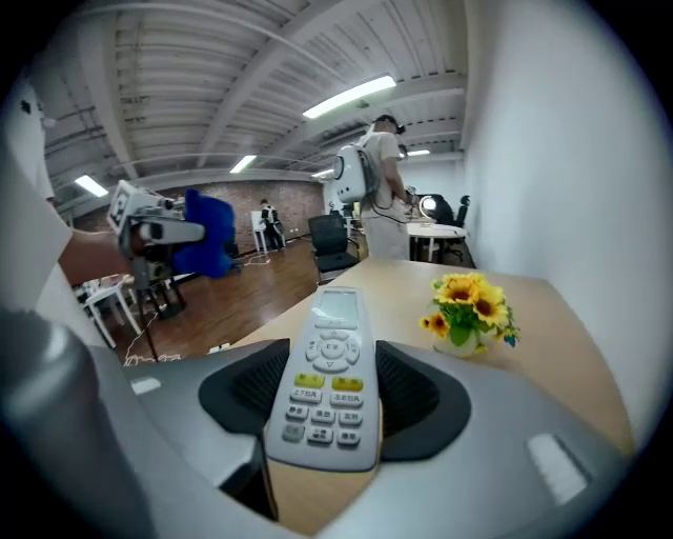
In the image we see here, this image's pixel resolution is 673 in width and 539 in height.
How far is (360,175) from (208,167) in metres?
4.153

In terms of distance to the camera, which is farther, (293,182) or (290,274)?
(293,182)

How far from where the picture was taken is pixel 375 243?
48.11 inches

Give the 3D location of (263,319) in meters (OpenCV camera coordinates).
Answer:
(-0.754, 0.599, 1.528)

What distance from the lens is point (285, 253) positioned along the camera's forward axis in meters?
3.978

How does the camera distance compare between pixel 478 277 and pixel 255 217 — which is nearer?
pixel 478 277

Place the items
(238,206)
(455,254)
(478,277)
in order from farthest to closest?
(238,206), (455,254), (478,277)

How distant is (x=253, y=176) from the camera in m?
3.942

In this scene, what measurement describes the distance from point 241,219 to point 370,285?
4617 millimetres

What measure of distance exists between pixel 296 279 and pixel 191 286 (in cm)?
220.3

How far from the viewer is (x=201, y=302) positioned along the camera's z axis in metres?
1.892

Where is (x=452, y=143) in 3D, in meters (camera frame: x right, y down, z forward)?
(3.285, -3.322, 3.168)

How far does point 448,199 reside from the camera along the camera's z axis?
3.782 meters

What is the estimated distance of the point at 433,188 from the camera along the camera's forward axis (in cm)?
395.5

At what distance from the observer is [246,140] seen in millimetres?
2546

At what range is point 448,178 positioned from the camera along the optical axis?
361.2cm

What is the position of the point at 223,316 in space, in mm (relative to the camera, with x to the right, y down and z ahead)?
(-1319, 635, 1589)

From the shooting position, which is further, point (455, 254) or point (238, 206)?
point (238, 206)

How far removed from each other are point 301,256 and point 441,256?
9.117 feet

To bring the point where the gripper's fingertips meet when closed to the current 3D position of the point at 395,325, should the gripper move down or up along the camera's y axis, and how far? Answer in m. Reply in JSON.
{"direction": "down", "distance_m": 0.122}

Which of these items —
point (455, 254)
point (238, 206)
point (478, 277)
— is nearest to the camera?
point (478, 277)

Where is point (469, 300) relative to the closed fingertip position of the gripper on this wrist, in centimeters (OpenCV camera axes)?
(24.9, 1.5, 12.3)

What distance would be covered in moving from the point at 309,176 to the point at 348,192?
511.2cm

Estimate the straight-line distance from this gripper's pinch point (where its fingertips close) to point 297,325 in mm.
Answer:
377

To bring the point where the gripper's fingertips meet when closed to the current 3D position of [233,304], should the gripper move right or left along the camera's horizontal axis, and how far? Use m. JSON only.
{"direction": "left", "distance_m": 1.316}

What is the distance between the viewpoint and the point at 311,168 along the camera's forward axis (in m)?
5.070

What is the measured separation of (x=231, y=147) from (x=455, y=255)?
5.093 meters
